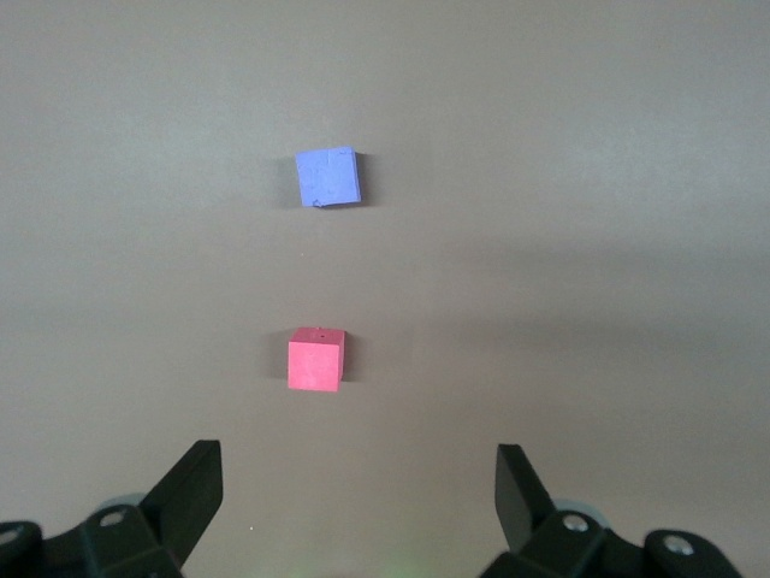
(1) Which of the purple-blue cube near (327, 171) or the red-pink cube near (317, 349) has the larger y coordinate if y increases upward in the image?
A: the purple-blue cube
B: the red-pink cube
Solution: A
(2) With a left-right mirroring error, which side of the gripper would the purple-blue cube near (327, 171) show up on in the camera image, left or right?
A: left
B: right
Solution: B
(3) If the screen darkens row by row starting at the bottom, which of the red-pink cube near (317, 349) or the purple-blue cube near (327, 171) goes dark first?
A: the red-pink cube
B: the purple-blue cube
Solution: A
